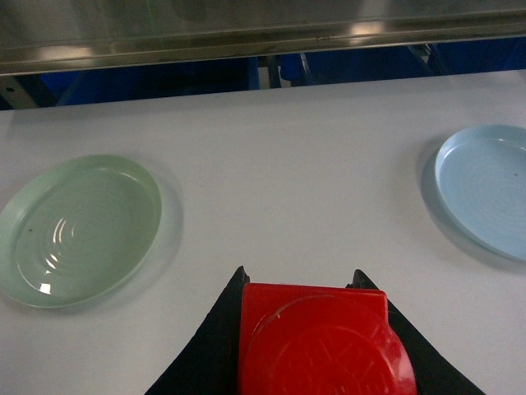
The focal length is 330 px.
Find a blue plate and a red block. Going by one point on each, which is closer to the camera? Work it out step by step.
Blue plate: pixel (485, 189), depth ≈ 37.9 cm
Red block: pixel (320, 341), depth ≈ 6.3 cm
Compare the depths: 6.3 < 37.9
Answer: red block
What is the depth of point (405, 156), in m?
0.411
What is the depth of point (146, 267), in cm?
33.8
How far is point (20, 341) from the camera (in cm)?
30.5
